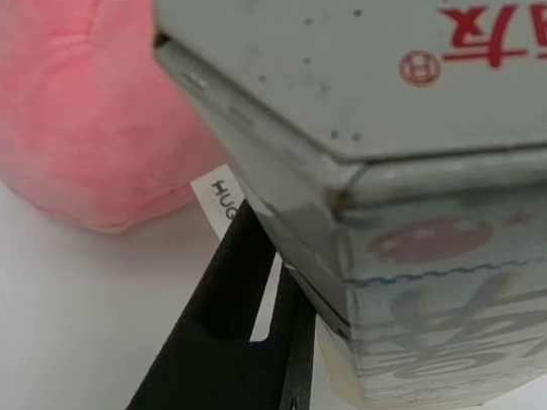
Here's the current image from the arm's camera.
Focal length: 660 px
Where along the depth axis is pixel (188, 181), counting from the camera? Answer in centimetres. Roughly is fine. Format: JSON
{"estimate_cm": 28}
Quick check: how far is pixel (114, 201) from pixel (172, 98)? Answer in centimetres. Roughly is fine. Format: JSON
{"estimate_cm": 5}
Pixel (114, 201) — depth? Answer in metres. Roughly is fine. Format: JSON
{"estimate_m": 0.27}
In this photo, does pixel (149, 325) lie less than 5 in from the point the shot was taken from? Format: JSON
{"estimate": false}
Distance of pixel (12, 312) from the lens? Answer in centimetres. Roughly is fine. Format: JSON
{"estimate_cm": 31}
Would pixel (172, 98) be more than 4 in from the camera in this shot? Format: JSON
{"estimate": true}
